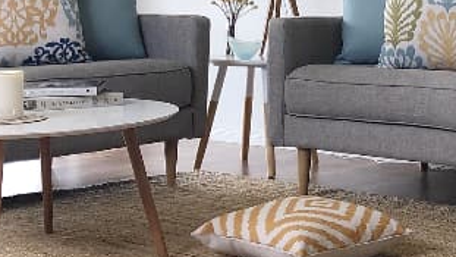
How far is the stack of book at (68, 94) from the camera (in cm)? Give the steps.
Edges: (23, 102), (123, 92)
Actual span ≈ 29.6 cm
Apparent span = √((123 - 23)² + (102 - 92)²) = 100 px
Focal length ≈ 1070 px
Distance = focal length × actual span / apparent span = 1070 × 29.6 / 100 = 316.7 cm
